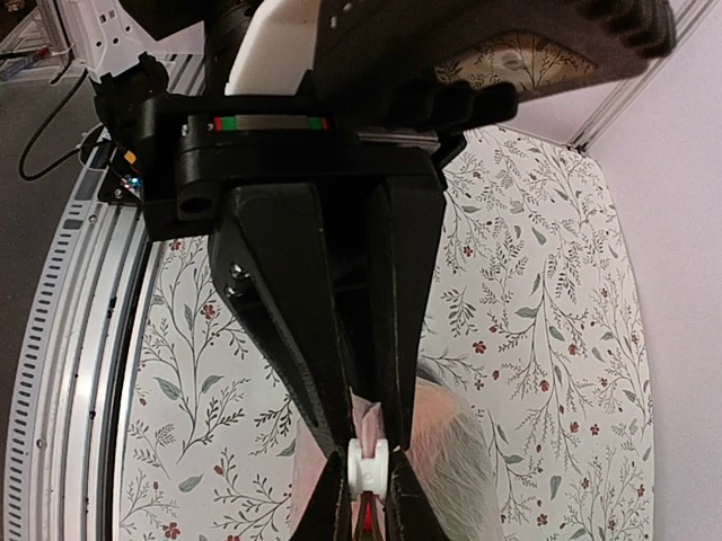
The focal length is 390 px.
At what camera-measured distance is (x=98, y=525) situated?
266mm

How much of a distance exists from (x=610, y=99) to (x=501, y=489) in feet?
2.28

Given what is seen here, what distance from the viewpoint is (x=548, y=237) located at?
53.4cm

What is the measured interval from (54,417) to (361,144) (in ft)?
1.41

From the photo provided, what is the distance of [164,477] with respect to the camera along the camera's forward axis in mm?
307

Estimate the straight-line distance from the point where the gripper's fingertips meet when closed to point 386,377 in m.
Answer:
0.03

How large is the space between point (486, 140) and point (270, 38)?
59.1 centimetres

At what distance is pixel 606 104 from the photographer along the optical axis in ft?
1.96

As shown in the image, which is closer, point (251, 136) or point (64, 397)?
point (251, 136)

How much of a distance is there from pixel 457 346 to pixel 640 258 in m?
0.40

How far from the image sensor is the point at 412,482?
0.244ft

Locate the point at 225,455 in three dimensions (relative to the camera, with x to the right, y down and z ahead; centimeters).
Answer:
(-13.5, 18.5, 33.1)

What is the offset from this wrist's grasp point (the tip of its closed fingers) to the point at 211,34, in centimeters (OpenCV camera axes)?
(-6.1, -14.5, 3.2)

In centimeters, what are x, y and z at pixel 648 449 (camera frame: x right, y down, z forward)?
(42.8, 27.2, 42.1)

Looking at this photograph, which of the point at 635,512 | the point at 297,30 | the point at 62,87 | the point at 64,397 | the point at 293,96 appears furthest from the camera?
the point at 62,87

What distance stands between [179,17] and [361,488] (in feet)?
0.66

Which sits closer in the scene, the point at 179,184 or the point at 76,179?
the point at 179,184

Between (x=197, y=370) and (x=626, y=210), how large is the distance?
2.343 feet

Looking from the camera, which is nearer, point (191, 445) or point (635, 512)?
point (191, 445)

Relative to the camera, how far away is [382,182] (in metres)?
0.10

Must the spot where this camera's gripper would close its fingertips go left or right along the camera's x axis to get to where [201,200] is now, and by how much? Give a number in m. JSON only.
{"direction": "left", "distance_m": 0.041}

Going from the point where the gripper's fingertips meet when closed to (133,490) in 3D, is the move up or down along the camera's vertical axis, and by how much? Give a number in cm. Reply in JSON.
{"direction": "down", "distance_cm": 17.1}

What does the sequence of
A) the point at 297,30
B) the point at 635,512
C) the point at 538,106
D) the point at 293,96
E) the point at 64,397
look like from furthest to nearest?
1. the point at 538,106
2. the point at 635,512
3. the point at 64,397
4. the point at 293,96
5. the point at 297,30

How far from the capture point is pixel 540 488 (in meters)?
0.38

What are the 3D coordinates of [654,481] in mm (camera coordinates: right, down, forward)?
(450, 329, 408)

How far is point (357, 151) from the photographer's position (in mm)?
97

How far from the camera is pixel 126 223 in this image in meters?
0.41
